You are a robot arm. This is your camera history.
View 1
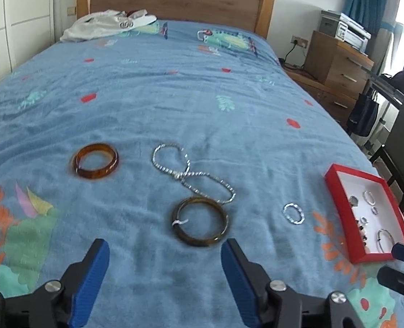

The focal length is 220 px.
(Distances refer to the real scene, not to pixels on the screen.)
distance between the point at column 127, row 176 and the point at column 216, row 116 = 0.269 m
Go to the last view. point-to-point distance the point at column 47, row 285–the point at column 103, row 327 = 0.168 m
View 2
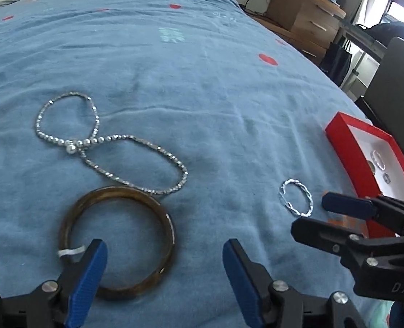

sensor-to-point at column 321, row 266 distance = 0.151 m
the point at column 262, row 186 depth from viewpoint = 0.181 m
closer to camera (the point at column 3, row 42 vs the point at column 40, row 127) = The point at column 40, row 127
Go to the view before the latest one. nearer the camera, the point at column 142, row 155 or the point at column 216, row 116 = The point at column 142, row 155
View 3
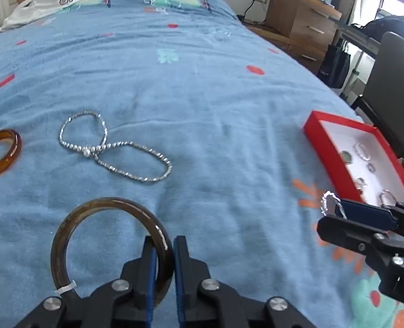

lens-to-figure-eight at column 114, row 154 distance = 0.222 m
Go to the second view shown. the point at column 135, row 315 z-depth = 0.102 m
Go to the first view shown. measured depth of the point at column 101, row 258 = 0.093 m
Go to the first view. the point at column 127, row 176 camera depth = 0.321 m
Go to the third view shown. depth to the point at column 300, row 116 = 0.365 m
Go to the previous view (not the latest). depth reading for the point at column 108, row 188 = 0.139 m
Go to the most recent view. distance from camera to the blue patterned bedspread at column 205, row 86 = 0.362 m
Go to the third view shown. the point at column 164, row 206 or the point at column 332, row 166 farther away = The point at column 332, row 166
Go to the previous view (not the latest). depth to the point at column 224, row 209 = 0.158 m
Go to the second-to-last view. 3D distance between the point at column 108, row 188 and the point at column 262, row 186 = 0.121 m
